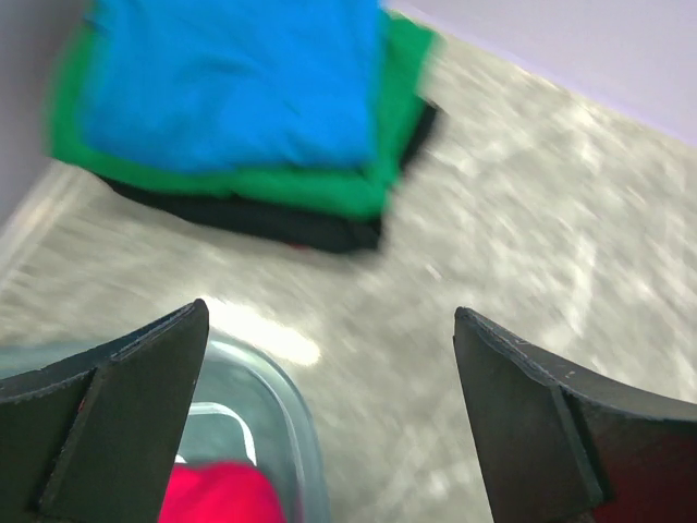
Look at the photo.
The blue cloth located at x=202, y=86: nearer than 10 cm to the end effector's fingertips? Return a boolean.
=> False
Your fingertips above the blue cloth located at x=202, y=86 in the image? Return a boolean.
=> False
